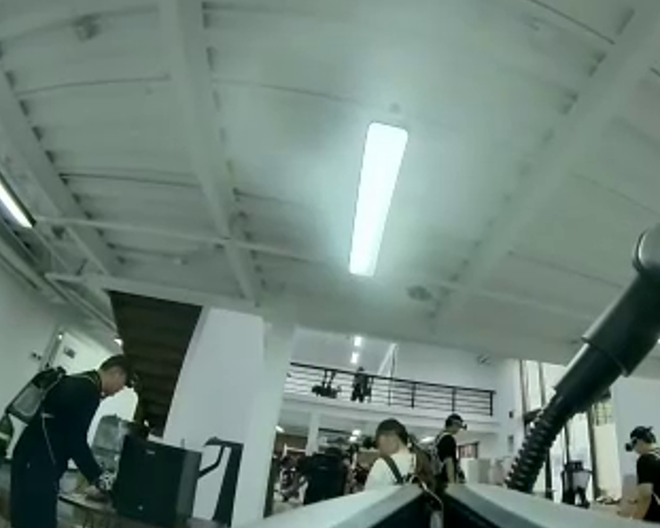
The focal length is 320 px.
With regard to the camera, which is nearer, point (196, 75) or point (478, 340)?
point (196, 75)

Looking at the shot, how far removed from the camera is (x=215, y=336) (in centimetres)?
350.9

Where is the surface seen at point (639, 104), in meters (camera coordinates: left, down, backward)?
(-1.424, -0.895, -1.058)

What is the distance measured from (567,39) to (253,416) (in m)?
3.269

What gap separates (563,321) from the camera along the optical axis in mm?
2694

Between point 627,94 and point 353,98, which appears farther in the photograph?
point 353,98

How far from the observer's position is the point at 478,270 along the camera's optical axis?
7.233ft

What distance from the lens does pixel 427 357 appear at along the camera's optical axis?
5828 mm

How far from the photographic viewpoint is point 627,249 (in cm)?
173.4

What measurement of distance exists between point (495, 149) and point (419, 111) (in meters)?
0.466

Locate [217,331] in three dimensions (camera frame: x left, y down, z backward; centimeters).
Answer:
(125.2, 70.8, -354.9)

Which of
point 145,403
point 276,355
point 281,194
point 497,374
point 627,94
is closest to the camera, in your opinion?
point 627,94

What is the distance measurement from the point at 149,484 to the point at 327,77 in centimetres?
242.0

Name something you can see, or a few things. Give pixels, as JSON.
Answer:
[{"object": "hose", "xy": [584, 386]}]

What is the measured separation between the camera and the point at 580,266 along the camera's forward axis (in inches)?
79.78

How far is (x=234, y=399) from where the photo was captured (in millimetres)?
3671

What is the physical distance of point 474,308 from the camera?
2.860 metres

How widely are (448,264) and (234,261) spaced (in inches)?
68.35
